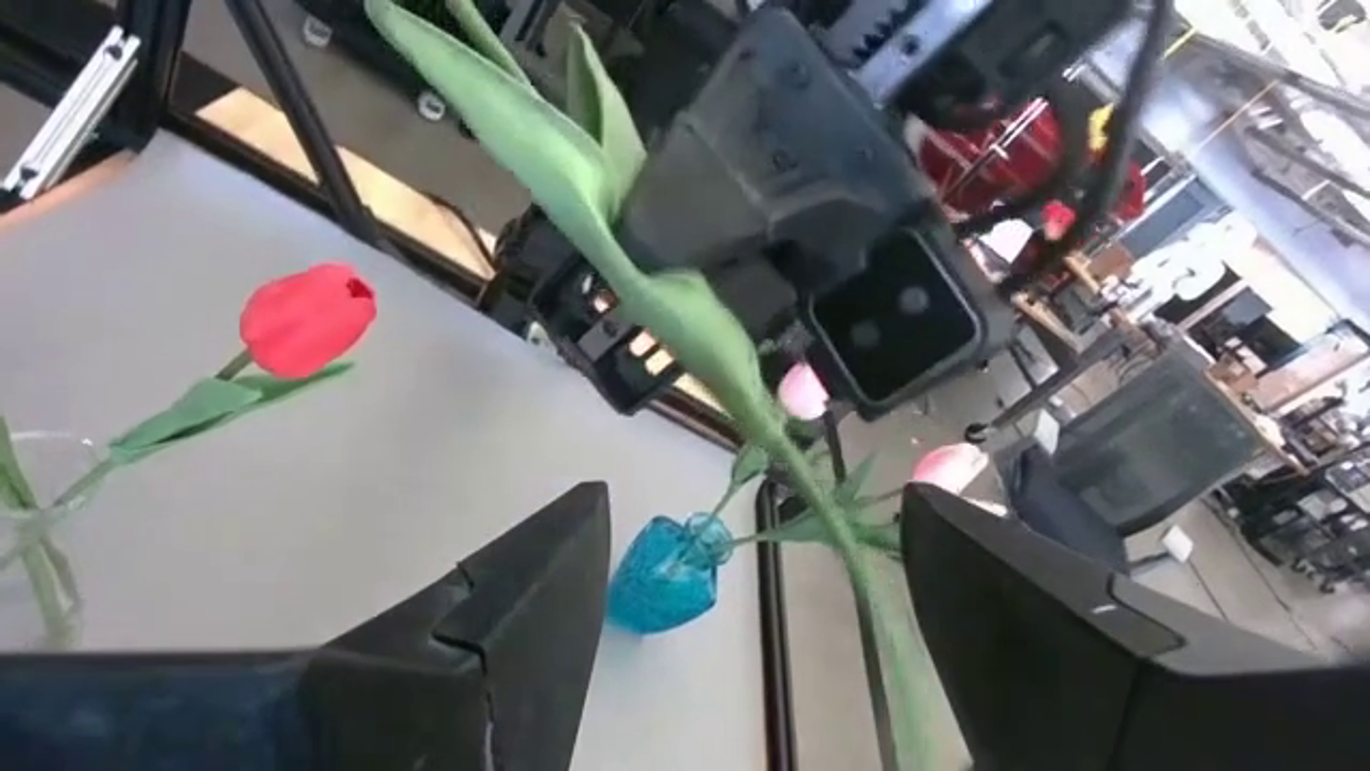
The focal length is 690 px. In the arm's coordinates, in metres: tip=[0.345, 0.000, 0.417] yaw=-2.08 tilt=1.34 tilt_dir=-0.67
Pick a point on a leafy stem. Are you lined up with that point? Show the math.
Leafy stem: at (690, 341)
Going straight down, the gripper lands: below the picture
Offset right in the picture ≈ -0.013 m
Offset up in the picture ≈ 0.035 m
Picture right, in the arm's axes = (cos(yaw), sin(yaw)) = (cos(-2.08), sin(-2.08)) = (-0.487, -0.873)
Picture up, in the arm's axes = (-sin(yaw), cos(yaw)) = (0.873, -0.487)
Move = offset right × picture right + offset up × picture up = -0.013 × (-0.487, -0.873) + 0.035 × (0.873, -0.487) = (0.037, -0.006) m
Target = tip + move = (0.345, 0.000) + (0.037, -0.006) = (0.382, -0.006) m
Distance to move = √(0.037² + (-0.006)²) = 0.037 m
Lined up (within 0.02 m)? 0.037 ≥ 0.02, so no
